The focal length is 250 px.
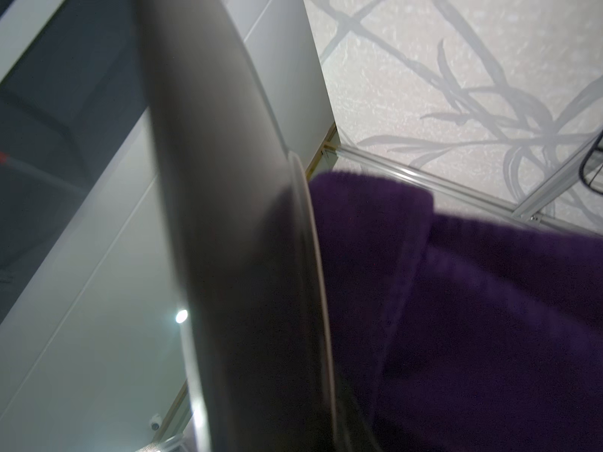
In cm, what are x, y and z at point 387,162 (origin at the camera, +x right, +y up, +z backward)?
(27.7, 19.2, -81.9)

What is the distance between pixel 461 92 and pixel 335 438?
0.597 metres

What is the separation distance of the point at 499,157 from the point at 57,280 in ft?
6.192

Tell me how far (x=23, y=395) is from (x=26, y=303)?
0.524 m

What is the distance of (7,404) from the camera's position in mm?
1305

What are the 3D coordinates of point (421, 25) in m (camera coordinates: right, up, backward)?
(0.202, 0.315, -0.427)

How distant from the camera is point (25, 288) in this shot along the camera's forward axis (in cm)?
121.7

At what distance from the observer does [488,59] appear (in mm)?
416

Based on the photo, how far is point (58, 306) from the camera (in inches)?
52.97

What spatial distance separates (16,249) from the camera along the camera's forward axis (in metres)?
1.389

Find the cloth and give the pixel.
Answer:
[498,313]

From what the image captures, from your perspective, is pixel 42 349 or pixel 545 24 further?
pixel 42 349

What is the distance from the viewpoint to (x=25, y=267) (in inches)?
51.49

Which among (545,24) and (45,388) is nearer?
(545,24)

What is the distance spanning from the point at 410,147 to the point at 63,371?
209.8 cm

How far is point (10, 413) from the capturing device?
52.15 inches

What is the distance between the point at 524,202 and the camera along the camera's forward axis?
610 millimetres

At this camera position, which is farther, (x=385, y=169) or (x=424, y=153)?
(x=385, y=169)
